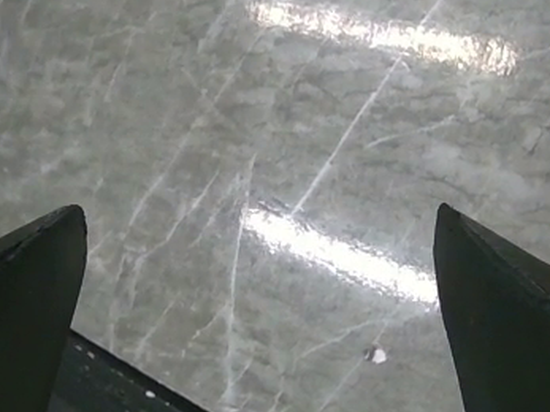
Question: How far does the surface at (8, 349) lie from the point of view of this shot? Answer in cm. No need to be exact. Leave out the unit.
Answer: 11

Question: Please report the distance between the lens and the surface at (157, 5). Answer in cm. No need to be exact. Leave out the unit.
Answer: 37

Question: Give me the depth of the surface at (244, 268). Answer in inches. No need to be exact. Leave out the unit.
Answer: 14

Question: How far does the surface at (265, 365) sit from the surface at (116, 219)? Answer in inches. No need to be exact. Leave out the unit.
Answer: 5

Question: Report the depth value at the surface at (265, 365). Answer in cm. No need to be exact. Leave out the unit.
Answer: 34

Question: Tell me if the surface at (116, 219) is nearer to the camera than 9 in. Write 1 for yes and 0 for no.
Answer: 0

